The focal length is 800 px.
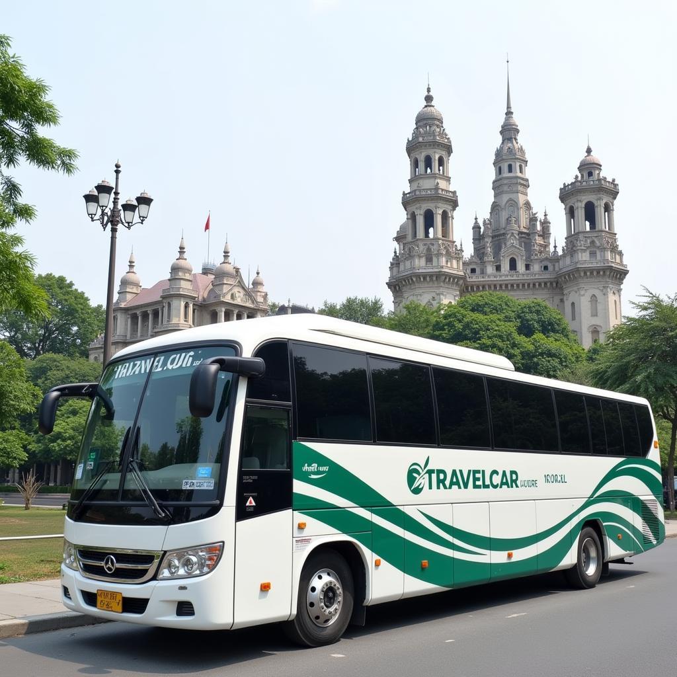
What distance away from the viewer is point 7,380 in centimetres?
2356

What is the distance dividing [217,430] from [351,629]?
132 inches

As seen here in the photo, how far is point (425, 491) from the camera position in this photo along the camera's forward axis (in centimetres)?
975

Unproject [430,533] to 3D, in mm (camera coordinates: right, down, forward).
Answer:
(1120, 2389, 9742)

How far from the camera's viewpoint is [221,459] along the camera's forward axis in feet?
24.4

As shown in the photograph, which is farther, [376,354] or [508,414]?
[508,414]

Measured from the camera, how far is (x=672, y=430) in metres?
33.6

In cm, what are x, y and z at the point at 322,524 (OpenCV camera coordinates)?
(-16, 194, 829)

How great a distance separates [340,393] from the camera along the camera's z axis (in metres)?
8.82

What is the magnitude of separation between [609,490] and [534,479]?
2.70 m

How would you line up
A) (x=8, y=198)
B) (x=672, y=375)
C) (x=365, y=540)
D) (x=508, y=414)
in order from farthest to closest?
(x=672, y=375), (x=8, y=198), (x=508, y=414), (x=365, y=540)

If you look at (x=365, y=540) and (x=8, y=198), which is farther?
(x=8, y=198)

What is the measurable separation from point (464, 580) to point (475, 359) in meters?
3.10

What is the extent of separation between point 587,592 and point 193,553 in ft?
25.3

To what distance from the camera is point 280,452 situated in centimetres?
800

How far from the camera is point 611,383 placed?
3259 cm

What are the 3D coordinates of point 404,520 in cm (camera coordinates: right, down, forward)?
(77, 214, 937)

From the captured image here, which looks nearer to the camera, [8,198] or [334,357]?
[334,357]

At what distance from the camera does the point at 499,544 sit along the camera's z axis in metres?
10.9

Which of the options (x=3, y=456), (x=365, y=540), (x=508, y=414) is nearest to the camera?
(x=365, y=540)

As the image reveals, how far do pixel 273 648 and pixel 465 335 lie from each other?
69961 millimetres

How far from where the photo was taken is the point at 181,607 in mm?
7219

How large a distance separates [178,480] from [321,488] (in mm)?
1603
